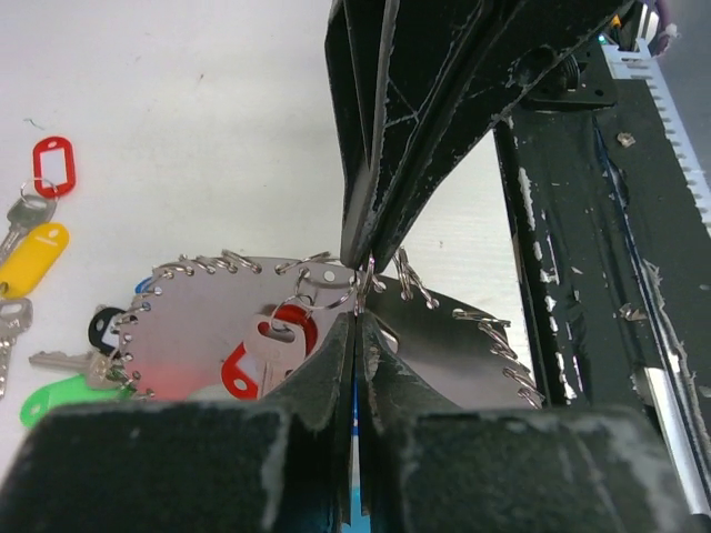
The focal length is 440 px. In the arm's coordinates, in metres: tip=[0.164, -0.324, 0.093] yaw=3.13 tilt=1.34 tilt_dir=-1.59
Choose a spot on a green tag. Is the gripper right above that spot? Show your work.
Green tag: pixel (70, 391)
Spot straight below the gripper: (352, 374)
Gap right in the image ≈ -0.138 m
Gap up in the image ≈ -0.011 m
Image right, in the arm's axes = (cos(yaw), sin(yaw)) = (cos(3.13), sin(3.13)) = (-1.000, 0.012)
Image up, in the arm's axes = (-sin(yaw), cos(yaw)) = (-0.012, -1.000)
Move = gap right × image right + gap up × image up = -0.138 × (-1.000, 0.012) + (-0.011) × (-0.012, -1.000) = (0.138, 0.009) m
Target = tip + move = (0.164, -0.324) + (0.138, 0.009) = (0.302, -0.315) m
Distance to move = √(0.138² + 0.009²) = 0.138 m
Lined up (within 0.02 m)? 0.138 ≥ 0.02, so no
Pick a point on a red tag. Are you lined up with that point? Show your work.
Red tag: pixel (48, 189)
Spot straight below the gripper: (352, 374)
Gap right in the image ≈ -0.182 m
Gap up in the image ≈ 0.107 m
Image right, in the arm's axes = (cos(yaw), sin(yaw)) = (cos(3.13), sin(3.13)) = (-1.000, 0.012)
Image up, in the arm's axes = (-sin(yaw), cos(yaw)) = (-0.012, -1.000)
Move = gap right × image right + gap up × image up = -0.182 × (-1.000, 0.012) + 0.107 × (-0.012, -1.000) = (0.181, -0.109) m
Target = tip + move = (0.164, -0.324) + (0.181, -0.109) = (0.345, -0.433) m
Distance to move = √(0.181² + (-0.109)²) = 0.211 m
Lined up (within 0.02 m)? 0.211 ≥ 0.02, so no
